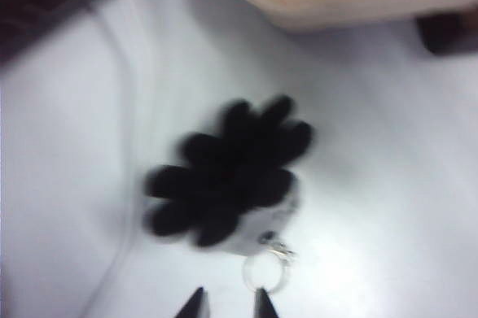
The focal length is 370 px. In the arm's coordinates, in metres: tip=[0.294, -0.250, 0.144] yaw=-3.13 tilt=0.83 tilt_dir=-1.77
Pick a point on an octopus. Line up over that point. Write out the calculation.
Octopus: pixel (232, 171)
Where the gripper would land: (200, 274)
Offset right in the picture ≈ 0.008 m
Offset up in the picture ≈ 0.048 m
Picture right, in the arm's axes = (cos(yaw), sin(yaw)) = (cos(-3.13), sin(-3.13)) = (-1.000, -0.012)
Picture up, in the arm's axes = (-sin(yaw), cos(yaw)) = (0.012, -1.000)
Move = offset right × picture right + offset up × picture up = 0.008 × (-1.000, -0.012) + 0.048 × (0.012, -1.000) = (-0.007, -0.048) m
Target = tip + move = (0.294, -0.250) + (-0.007, -0.048) = (0.287, -0.298) m
Length of the move = √((-0.007)² + (-0.048)²) = 0.049 m
Lined up already (within 0.02 m)? 0.049 ≥ 0.02, so no
